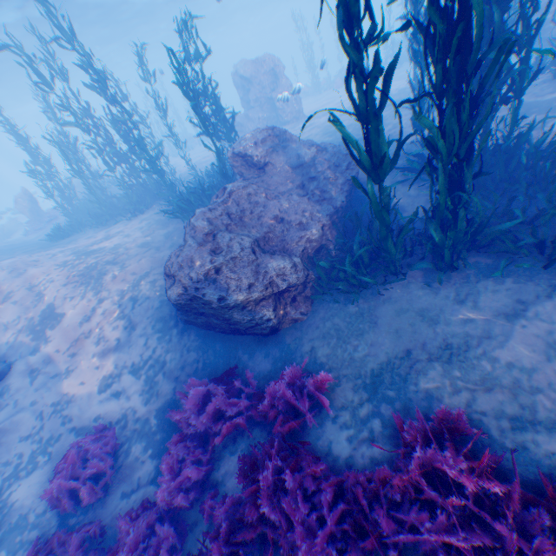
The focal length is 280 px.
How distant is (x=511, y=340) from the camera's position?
162 inches

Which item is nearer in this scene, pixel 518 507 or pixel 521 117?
pixel 518 507

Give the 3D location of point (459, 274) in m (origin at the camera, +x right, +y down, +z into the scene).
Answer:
(3.47, -0.06, 5.32)

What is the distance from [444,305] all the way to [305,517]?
13.1 feet

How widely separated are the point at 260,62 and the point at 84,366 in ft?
67.3

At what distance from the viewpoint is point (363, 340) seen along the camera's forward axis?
5.17 metres

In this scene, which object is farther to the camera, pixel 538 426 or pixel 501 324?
pixel 501 324

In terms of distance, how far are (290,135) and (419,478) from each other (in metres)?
9.24

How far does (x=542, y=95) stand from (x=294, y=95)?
391 inches

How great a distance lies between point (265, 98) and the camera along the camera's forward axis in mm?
19484

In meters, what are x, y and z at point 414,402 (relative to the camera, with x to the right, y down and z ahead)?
(1.97, 1.79, 4.00)

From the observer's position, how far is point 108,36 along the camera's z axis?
30.7 meters

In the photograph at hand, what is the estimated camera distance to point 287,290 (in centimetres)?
618

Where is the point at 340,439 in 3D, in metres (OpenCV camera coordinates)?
(0.90, 2.34, 4.04)

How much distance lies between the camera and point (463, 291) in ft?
16.6

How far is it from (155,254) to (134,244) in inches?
60.2

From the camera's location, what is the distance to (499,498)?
2785mm

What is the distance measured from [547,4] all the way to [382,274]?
5001 mm

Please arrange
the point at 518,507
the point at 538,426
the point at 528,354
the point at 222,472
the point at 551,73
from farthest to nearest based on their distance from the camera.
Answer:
the point at 551,73
the point at 222,472
the point at 528,354
the point at 538,426
the point at 518,507

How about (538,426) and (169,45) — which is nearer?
(538,426)

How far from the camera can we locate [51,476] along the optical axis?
586 centimetres

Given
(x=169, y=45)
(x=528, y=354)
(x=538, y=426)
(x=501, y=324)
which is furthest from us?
(x=169, y=45)

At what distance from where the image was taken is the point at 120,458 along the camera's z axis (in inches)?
231
